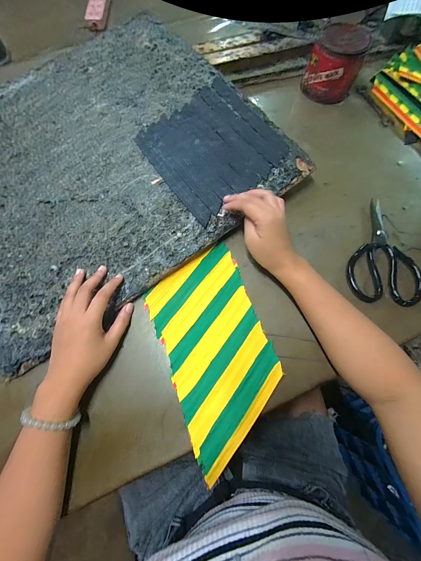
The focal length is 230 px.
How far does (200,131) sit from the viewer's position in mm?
411

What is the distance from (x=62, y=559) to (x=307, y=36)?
1737 millimetres

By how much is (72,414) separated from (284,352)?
0.917ft

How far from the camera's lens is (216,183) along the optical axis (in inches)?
15.04

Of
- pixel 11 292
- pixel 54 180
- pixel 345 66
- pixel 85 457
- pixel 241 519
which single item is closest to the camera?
pixel 241 519

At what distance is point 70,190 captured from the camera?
1.279ft

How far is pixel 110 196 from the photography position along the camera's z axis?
383 millimetres

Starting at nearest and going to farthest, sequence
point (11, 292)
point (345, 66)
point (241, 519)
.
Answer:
1. point (241, 519)
2. point (11, 292)
3. point (345, 66)

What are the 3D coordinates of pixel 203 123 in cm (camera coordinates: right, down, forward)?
(-1.2, -28.3, 41.5)

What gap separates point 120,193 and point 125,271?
139 mm

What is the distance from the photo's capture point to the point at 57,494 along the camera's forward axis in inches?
10.11

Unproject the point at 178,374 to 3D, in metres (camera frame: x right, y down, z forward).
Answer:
(-0.044, 0.129, 0.316)

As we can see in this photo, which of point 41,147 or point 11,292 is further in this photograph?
point 41,147

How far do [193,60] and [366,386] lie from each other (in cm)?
63.4

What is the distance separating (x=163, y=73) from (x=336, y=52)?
1.085 feet

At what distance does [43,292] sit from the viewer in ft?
1.117

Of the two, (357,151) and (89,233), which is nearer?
(89,233)

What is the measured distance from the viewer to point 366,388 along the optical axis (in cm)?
27.1

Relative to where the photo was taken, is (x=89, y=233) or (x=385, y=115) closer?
(x=89, y=233)

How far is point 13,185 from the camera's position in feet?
1.303

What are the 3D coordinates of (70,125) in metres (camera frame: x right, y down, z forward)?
(-0.260, -0.288, 0.428)

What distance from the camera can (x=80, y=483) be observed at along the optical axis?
0.923 feet

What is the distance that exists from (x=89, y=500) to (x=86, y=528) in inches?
38.16
